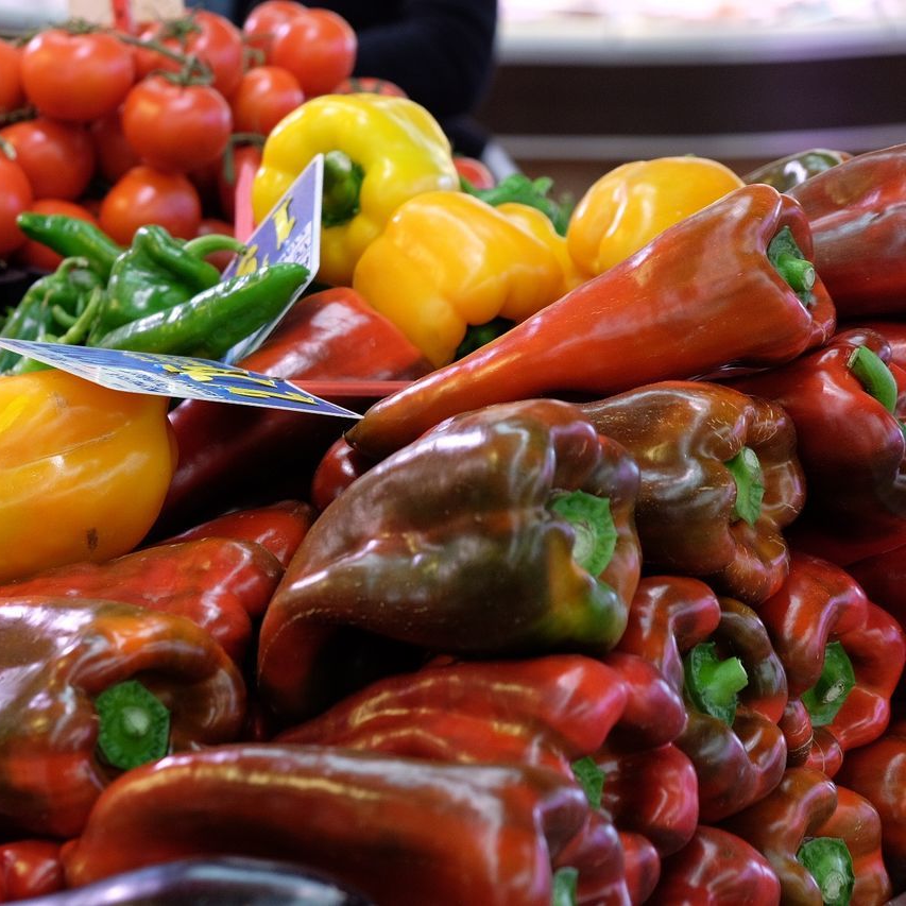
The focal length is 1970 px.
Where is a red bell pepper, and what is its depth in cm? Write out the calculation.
Pixel: (643, 320)
Endpoints: (348, 434), (809, 251)
Apparent span = sqrt((809 - 348)**2 + (434 - 251)**2) = 496 px
True span ~ 16.9 cm
Distance from the camera = focal length * true span / apparent span = 1970 * 16.9 / 496 = 67.1 cm
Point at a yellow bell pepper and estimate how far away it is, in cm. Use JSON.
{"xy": [41, 474], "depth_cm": 68.1}
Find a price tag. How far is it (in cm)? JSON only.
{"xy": [173, 377], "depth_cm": 66.2}
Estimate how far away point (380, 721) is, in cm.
58.0
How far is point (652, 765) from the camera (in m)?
0.582
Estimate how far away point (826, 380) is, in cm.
66.1
